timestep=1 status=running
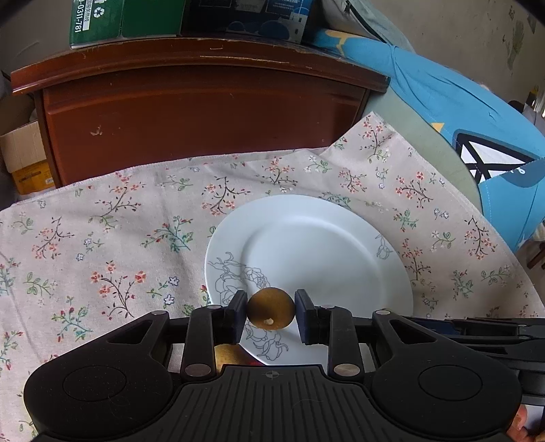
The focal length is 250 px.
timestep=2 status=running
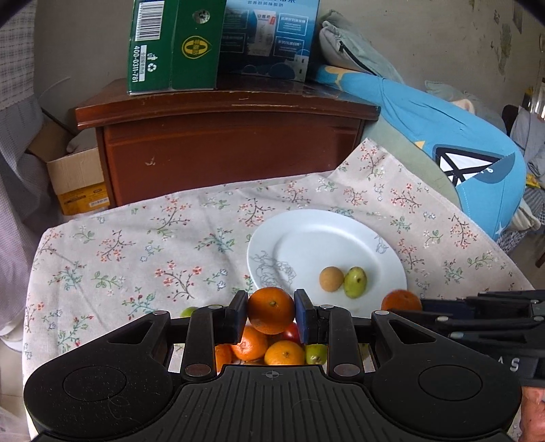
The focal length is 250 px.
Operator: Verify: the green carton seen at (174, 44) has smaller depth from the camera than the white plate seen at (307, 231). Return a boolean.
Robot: true
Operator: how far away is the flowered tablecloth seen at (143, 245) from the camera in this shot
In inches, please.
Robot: 11.8
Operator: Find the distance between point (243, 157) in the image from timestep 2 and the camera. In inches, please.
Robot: 15.2
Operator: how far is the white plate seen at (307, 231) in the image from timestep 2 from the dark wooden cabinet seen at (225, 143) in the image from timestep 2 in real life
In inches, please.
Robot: 7.0
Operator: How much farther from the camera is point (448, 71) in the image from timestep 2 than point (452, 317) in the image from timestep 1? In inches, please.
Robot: 24.1
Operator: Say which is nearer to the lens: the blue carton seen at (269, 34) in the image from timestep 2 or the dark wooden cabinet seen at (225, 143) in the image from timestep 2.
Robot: dark wooden cabinet
